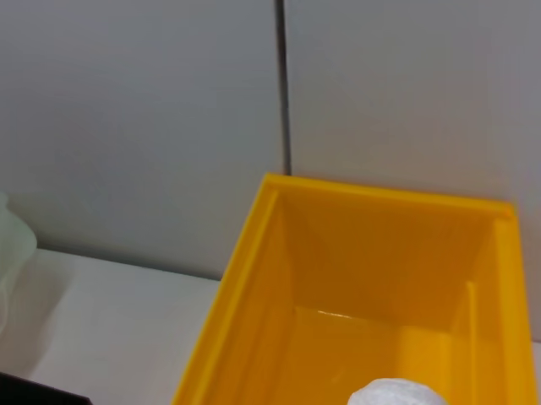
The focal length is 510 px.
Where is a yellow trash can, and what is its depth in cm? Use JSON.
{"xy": [353, 286], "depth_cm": 35.6}
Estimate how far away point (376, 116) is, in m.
0.285
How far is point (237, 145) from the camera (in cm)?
32.3
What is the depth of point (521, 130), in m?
0.271
